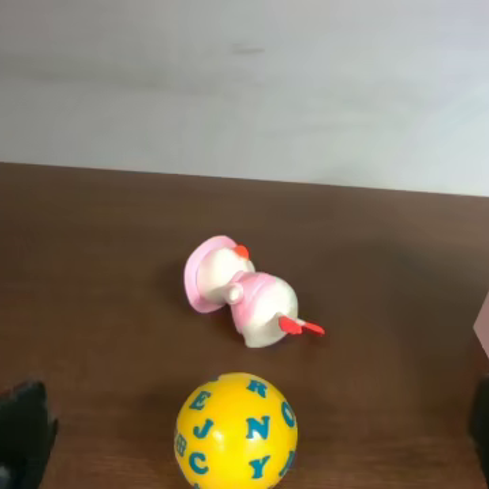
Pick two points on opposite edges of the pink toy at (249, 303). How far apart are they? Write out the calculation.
Actual size ~ 9.9 cm
Edge pixels: (192, 255), (285, 334)
Size in pixels = sqrt((285 - 192)**2 + (334 - 255)**2) = 122 px
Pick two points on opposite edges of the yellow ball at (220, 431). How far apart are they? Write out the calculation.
Actual size ~ 6.4 cm
Edge pixels: (175, 431), (296, 431)
Size in pixels = 296 - 175 = 121 px
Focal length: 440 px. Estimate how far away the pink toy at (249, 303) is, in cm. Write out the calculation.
Depth = focal length * actual size / size in pixels = 440 * 9.9 / 122 = 35.7 cm
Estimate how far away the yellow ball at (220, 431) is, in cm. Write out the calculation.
Depth = focal length * actual size / size in pixels = 440 * 6.4 / 121 = 23.3 cm
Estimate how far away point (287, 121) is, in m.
0.587
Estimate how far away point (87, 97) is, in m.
0.576
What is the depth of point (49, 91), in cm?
57.3
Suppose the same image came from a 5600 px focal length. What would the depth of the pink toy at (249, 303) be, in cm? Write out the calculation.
Depth = focal length * actual size / size in pixels = 5600 * 9.9 / 122 = 454.4 cm
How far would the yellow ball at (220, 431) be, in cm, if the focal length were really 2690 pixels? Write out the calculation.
Depth = focal length * actual size / size in pixels = 2690 * 6.4 / 121 = 142.3 cm
